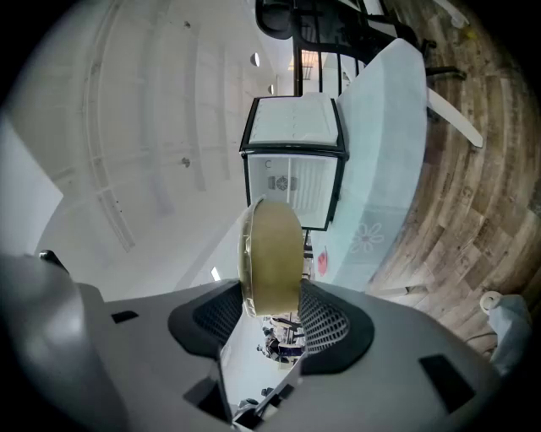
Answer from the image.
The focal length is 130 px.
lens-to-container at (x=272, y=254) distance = 9.4 cm.
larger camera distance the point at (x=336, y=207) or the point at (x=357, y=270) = The point at (x=336, y=207).
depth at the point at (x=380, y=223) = 35.5 cm.
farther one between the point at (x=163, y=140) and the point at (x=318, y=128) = The point at (x=163, y=140).
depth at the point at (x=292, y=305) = 10.6 cm.
